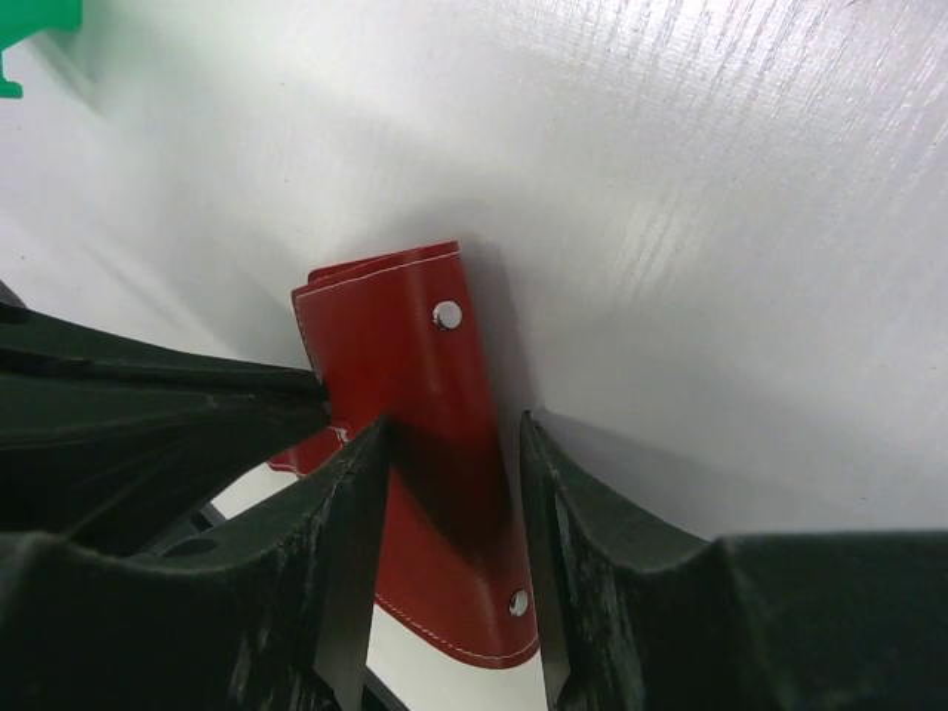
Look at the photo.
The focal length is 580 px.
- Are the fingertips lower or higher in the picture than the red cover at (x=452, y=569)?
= Higher.
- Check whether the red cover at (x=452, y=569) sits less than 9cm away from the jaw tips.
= Yep.
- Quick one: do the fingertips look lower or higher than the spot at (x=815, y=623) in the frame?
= Higher.
